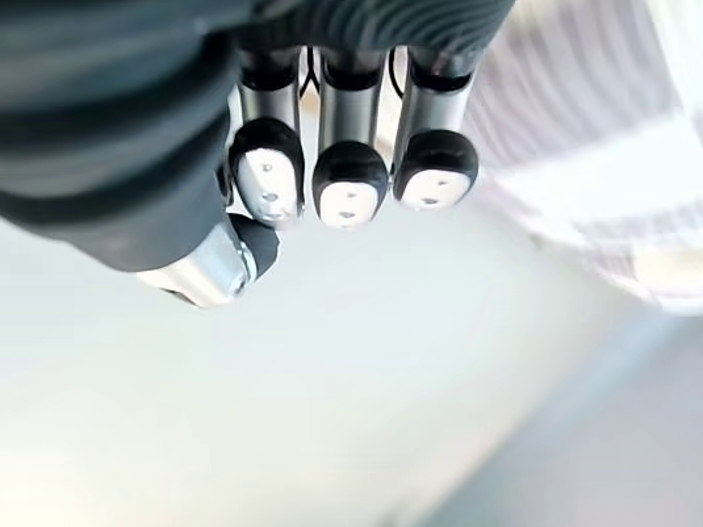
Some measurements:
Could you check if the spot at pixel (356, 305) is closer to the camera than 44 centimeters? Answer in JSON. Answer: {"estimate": false}
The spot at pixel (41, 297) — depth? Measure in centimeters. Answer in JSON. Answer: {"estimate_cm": 60}
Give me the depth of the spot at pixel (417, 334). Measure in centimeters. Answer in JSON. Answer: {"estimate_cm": 99}
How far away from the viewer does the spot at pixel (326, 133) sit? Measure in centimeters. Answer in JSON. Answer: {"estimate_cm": 13}
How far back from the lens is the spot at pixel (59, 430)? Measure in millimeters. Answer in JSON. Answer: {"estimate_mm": 659}
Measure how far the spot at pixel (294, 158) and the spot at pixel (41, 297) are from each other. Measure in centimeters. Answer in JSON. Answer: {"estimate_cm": 69}
